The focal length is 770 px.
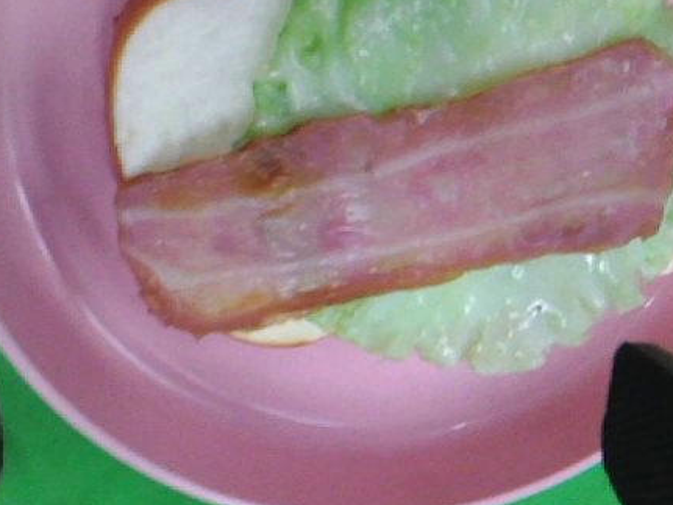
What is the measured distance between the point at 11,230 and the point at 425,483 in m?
0.12

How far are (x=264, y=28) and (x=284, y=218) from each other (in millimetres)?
42

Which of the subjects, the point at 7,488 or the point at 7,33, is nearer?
the point at 7,33

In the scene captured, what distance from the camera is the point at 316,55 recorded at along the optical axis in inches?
6.43

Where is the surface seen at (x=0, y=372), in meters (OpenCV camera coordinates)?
(-0.089, 0.032, 0.204)

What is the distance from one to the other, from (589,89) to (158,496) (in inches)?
6.36

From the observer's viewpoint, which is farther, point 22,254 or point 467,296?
point 467,296

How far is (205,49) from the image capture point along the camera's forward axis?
162mm

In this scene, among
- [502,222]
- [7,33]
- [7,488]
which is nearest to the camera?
[7,33]

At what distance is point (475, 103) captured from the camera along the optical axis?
17.2 cm

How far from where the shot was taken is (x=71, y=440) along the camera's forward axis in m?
0.22

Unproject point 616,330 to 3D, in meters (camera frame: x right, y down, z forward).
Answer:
(0.078, 0.021, 0.222)

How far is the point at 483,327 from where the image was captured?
19.9 centimetres

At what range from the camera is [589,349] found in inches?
8.78

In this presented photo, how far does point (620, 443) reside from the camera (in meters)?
0.12

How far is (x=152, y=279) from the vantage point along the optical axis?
178 mm

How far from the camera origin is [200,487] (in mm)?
192

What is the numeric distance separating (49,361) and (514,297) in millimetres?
113

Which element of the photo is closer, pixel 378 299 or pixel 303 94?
pixel 303 94

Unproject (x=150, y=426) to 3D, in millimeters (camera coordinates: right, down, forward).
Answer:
(-46, 43, 192)

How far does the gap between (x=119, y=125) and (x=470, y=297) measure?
9.4 centimetres

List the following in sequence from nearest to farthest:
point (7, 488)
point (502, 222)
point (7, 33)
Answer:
point (7, 33)
point (502, 222)
point (7, 488)

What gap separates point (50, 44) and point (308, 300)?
0.269 ft
